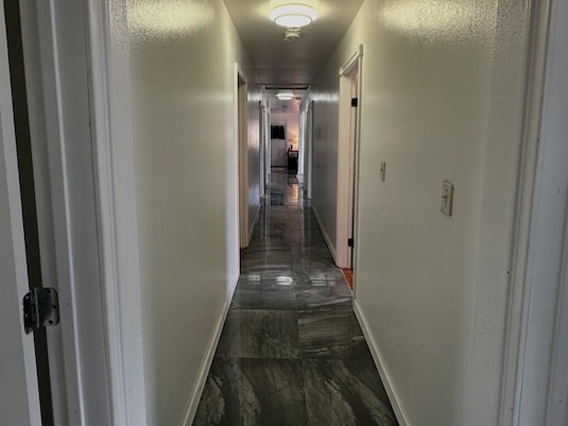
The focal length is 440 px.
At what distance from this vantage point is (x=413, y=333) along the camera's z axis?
1820mm

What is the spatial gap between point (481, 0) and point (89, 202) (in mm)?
1126

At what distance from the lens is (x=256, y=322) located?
311cm

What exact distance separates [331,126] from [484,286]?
4.19 m

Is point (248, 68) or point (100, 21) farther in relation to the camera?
point (248, 68)

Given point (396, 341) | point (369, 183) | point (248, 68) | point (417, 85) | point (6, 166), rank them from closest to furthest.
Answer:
point (6, 166) < point (417, 85) < point (396, 341) < point (369, 183) < point (248, 68)

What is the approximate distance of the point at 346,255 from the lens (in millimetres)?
4432

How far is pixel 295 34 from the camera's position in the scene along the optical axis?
3.72m

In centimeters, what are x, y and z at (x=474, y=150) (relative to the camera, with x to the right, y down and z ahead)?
(54, -18, 124)

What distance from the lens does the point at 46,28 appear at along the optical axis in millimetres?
781

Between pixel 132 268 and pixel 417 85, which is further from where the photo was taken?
pixel 417 85

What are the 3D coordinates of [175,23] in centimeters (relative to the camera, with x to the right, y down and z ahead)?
(-42, -73, 170)

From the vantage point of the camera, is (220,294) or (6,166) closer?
(6,166)

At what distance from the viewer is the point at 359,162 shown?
315cm

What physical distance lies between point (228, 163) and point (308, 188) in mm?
5882

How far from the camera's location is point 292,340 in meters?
2.84

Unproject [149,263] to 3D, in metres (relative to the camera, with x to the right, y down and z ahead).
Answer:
(-0.43, 0.16, 1.38)

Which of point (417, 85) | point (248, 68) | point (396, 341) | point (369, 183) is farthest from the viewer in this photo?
point (248, 68)

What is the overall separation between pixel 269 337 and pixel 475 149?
203 centimetres

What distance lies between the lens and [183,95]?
183 cm

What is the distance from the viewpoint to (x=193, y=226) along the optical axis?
210cm

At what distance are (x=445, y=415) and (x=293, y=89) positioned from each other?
840cm

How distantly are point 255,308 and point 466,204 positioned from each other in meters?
2.35
